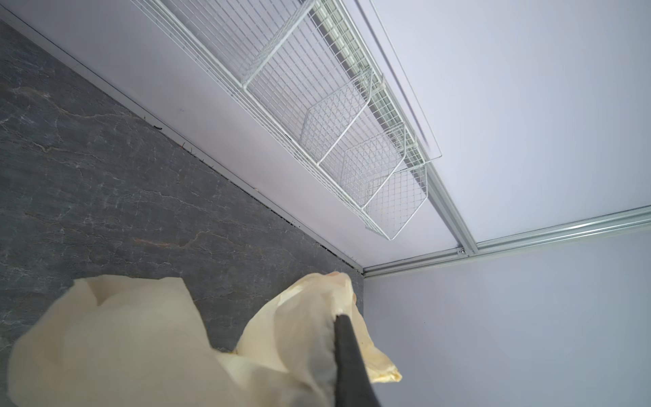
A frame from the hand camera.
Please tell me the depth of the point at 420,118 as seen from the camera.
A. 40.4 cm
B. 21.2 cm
A.
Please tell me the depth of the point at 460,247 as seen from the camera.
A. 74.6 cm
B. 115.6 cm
A.
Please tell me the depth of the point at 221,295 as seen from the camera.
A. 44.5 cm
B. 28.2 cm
A.
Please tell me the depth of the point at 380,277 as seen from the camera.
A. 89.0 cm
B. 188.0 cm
A.
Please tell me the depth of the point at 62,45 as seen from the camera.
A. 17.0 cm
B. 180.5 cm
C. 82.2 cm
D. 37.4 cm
D.
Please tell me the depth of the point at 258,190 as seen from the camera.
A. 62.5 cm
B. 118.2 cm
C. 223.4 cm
A.
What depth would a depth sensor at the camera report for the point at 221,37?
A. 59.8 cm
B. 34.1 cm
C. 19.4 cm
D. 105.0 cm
B.
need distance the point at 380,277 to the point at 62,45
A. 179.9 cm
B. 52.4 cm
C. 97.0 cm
C.
